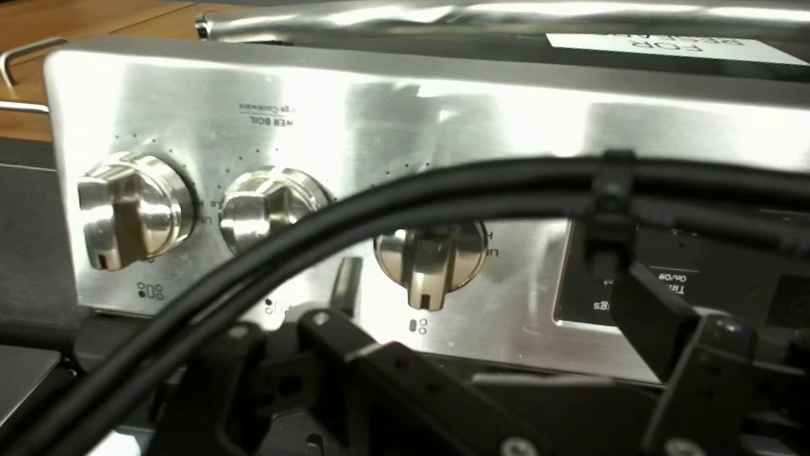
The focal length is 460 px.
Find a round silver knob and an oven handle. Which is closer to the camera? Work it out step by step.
Round silver knob: pixel (274, 194), depth: about 19.5 cm
Oven handle: pixel (774, 19), depth: about 26.0 cm
Compare the depths: 19.5 < 26.0
Closer to the camera: round silver knob
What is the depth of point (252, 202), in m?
0.192
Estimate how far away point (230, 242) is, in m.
0.207
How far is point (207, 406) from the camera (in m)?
0.086
